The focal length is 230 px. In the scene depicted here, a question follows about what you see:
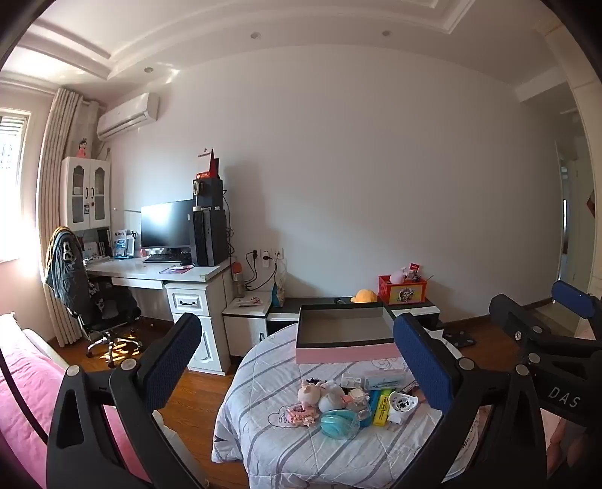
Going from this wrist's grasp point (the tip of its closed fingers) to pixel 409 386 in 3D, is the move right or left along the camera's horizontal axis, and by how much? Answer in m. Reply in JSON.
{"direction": "right", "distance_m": 0.233}

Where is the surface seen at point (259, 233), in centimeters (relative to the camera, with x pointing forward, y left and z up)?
(174.6, 27.6, 10.6)

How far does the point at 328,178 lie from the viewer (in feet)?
5.43

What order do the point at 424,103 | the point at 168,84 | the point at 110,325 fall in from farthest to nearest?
the point at 168,84 > the point at 424,103 > the point at 110,325

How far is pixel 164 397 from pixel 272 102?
1978 mm

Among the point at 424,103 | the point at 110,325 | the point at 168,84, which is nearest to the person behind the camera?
the point at 110,325

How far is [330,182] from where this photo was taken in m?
1.66

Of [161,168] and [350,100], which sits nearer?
[350,100]

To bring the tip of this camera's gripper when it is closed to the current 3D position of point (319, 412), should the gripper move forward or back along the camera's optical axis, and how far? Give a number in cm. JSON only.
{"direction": "forward", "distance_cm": 21.6}

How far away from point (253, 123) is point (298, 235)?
974mm

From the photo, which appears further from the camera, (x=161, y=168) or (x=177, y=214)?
(x=161, y=168)

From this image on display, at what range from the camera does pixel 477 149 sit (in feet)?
4.90

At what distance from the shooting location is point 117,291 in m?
1.43

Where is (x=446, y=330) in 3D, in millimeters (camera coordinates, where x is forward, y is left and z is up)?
(1684, -1366, -755)

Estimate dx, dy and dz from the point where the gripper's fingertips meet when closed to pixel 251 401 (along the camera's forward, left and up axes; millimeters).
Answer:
(250, 87, -271)

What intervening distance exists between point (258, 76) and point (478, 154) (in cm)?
209.2

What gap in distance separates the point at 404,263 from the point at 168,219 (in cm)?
189.3

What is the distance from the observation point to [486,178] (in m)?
1.52

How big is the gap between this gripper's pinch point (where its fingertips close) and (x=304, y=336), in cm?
53.8

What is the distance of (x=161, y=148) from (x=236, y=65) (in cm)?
103.1

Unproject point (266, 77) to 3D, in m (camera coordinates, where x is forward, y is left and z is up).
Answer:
(1.579, 0.252, 1.452)

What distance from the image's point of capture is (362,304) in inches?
28.79

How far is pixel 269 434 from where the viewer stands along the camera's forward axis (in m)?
0.30

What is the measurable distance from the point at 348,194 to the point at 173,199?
1.45 meters

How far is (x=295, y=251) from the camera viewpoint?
1.74 meters

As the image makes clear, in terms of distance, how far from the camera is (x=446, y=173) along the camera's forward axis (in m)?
1.56

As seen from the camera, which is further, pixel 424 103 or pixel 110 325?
pixel 424 103
